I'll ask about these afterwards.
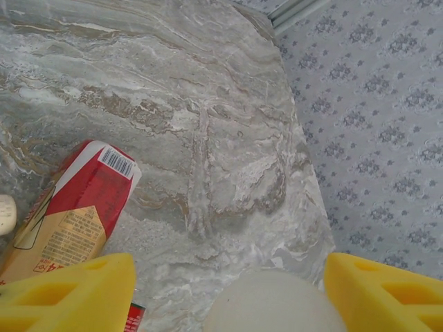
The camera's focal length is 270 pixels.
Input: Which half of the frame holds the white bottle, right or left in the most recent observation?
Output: left
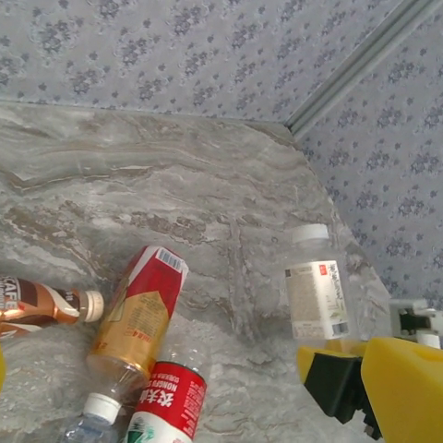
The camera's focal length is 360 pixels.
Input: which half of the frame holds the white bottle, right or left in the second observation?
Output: right
